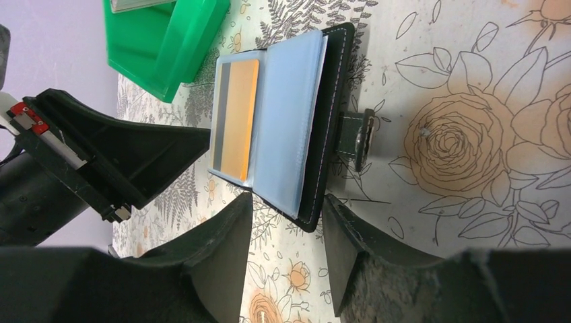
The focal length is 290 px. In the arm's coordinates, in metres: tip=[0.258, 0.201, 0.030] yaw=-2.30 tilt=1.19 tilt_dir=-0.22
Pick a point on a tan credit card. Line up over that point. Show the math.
Tan credit card: at (236, 80)
Spot straight below the gripper: (301, 199)
Gap right in the image ≈ -0.061 m
Gap up in the image ≈ 0.082 m
Image right, in the arm's axes = (cos(yaw), sin(yaw)) = (cos(-2.30), sin(-2.30)) = (-0.666, -0.746)
Image up, in the arm's axes = (-sin(yaw), cos(yaw)) = (0.746, -0.666)
Move = gap right × image right + gap up × image up = -0.061 × (-0.666, -0.746) + 0.082 × (0.746, -0.666) = (0.102, -0.009) m
Target = tip + move = (0.258, 0.201) + (0.102, -0.009) = (0.360, 0.192) m
Length of the move = √(0.102² + (-0.009)²) = 0.102 m
Lined up already (within 0.02 m)? 0.102 ≥ 0.02, so no
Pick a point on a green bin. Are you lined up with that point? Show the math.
Green bin: at (151, 44)
Spot straight below the gripper: (301, 199)
Gap right in the image ≈ -0.212 m
Gap up in the image ≈ 0.163 m
Image right, in the arm's axes = (cos(yaw), sin(yaw)) = (cos(-2.30), sin(-2.30)) = (-0.666, -0.746)
Image up, in the arm's axes = (-sin(yaw), cos(yaw)) = (0.746, -0.666)
Move = gap right × image right + gap up × image up = -0.212 × (-0.666, -0.746) + 0.163 × (0.746, -0.666) = (0.263, 0.050) m
Target = tip + move = (0.258, 0.201) + (0.263, 0.050) = (0.521, 0.251) m
Length of the move = √(0.263² + 0.050²) = 0.268 m
Lined up (within 0.02 m)? 0.268 ≥ 0.02, so no
